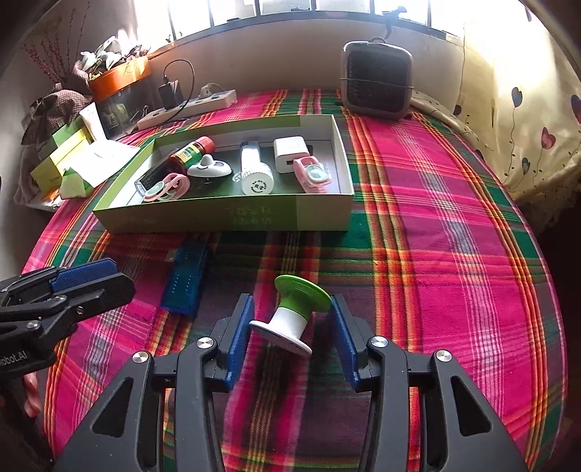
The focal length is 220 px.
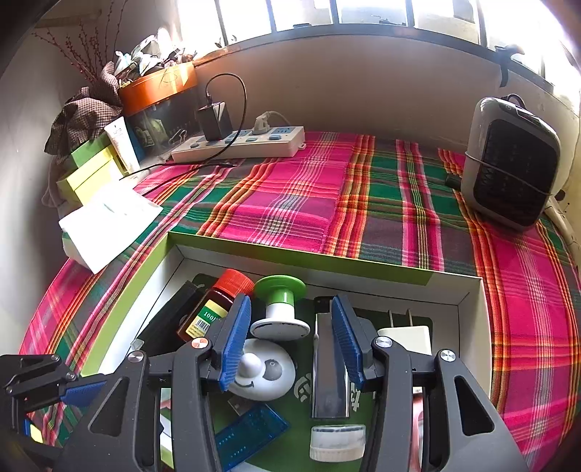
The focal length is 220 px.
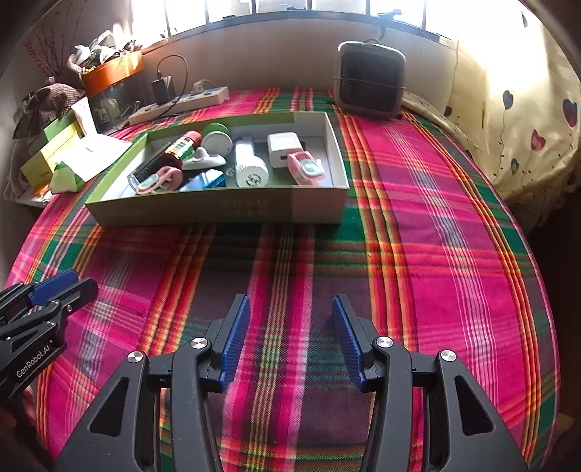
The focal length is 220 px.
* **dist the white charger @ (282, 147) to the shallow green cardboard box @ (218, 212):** 3.6 inches
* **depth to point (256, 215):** 6.3 inches
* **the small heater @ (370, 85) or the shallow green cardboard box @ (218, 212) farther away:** the small heater
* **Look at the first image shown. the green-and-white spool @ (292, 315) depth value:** 4.0 inches
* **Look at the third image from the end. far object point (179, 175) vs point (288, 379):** point (179, 175)
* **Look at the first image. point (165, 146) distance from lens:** 10.1 inches
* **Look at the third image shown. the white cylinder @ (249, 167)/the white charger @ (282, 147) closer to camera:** the white cylinder
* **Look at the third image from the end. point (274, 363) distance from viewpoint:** 4.3 inches
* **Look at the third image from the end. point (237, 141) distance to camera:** 9.9 inches
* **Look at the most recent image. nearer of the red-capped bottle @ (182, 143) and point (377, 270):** point (377, 270)
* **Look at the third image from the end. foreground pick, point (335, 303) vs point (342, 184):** point (335, 303)
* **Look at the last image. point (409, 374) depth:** 2.2 inches
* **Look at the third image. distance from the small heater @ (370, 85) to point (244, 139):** 9.0 inches
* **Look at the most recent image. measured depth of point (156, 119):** 15.1 inches
